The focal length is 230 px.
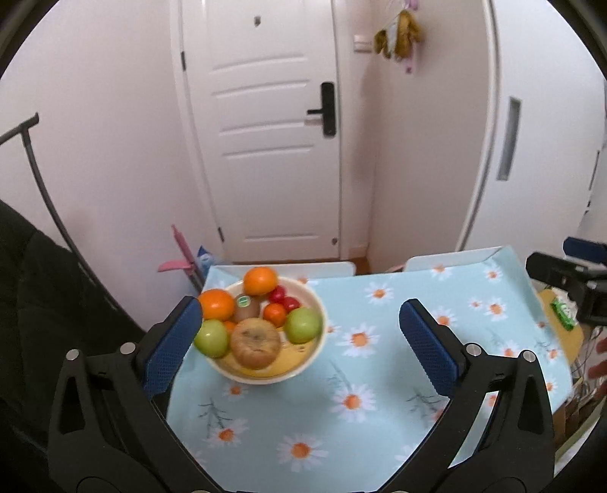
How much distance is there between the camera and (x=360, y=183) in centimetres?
124.0

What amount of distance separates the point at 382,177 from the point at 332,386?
101.4cm

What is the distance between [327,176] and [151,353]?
4.016 ft

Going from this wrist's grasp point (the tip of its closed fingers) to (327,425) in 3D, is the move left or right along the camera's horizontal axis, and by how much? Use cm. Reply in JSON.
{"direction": "right", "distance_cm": 3.3}

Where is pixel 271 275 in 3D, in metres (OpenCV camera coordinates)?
(-0.050, 0.070, 0.366)

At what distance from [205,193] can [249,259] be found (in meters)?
0.55

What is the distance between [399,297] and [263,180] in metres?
1.02

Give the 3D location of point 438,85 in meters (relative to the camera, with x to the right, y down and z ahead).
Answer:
(0.354, -0.381, 0.439)

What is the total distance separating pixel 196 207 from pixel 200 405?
115.9 centimetres

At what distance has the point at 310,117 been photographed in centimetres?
104.0

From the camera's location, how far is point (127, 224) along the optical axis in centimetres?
66.9

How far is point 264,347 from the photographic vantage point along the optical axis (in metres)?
0.27

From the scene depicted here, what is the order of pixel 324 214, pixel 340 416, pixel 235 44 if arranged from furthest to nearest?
pixel 324 214, pixel 235 44, pixel 340 416

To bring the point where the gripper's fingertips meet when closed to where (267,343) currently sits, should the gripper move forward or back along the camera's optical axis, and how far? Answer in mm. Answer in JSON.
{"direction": "forward", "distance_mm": 140}

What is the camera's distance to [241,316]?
0.33 m

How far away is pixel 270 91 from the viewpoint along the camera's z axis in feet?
3.16

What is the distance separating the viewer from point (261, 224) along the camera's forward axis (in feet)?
4.62

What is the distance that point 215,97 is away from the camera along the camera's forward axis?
0.97 metres

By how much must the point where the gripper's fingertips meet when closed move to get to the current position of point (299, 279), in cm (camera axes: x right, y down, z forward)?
(-0.4, 5.5, 30.1)

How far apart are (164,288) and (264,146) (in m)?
0.84

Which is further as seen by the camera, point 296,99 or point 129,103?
point 296,99

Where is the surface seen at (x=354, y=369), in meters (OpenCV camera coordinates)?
(0.075, 0.195, 0.284)

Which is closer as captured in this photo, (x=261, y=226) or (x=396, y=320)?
(x=396, y=320)

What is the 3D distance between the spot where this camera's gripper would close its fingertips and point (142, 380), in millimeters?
96

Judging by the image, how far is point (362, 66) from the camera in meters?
0.88

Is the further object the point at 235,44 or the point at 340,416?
the point at 235,44

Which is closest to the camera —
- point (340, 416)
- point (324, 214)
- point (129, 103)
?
point (340, 416)
